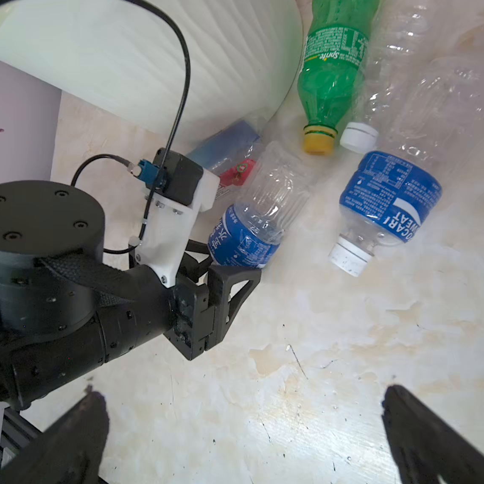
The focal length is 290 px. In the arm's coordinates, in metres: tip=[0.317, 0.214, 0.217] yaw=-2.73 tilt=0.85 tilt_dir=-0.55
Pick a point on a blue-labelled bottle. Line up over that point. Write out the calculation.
Blue-labelled bottle: pixel (393, 190)
Spot straight below the gripper: (363, 338)
Gap right in the picture: about 0.041 m
Gap up in the picture: about 0.104 m
Picture right, in the arm's axes = (cos(yaw), sin(yaw)) = (cos(-2.73), sin(-2.73)) = (-0.916, -0.400)
Picture up, in the arm's axes = (-sin(yaw), cos(yaw)) = (0.400, -0.916)
Move = gap right * picture right + gap up * picture up = 0.041 * (-0.916, -0.400) + 0.104 * (0.400, -0.916) = (0.004, -0.112) m
Goal = tip + move = (0.317, 0.214) + (0.004, -0.112) = (0.321, 0.102) m
Length of the move = sqrt(0.004^2 + (-0.112)^2) = 0.112 m
Lined up before moving (within 0.02 m)? 0.112 >= 0.02, so no
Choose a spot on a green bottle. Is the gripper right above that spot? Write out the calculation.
Green bottle: pixel (342, 16)
Spot straight below the gripper: (363, 338)
Gap right in the picture: about 0.017 m (as if seen from straight overhead; perspective puts the point's pixel left of the landing spot)
Gap up in the picture: about 0.257 m
Picture right, in the arm's axes = (cos(yaw), sin(yaw)) = (cos(-2.73), sin(-2.73)) = (-0.916, -0.400)
Picture up, in the arm's axes = (-sin(yaw), cos(yaw)) = (0.400, -0.916)
Move = gap right * picture right + gap up * picture up = 0.017 * (-0.916, -0.400) + 0.257 * (0.400, -0.916) = (0.087, -0.242) m
Goal = tip + move = (0.317, 0.214) + (0.087, -0.242) = (0.404, -0.028) m
Length of the move = sqrt(0.087^2 + (-0.242)^2) = 0.257 m
Lined up (within 0.02 m)? 0.257 >= 0.02, so no
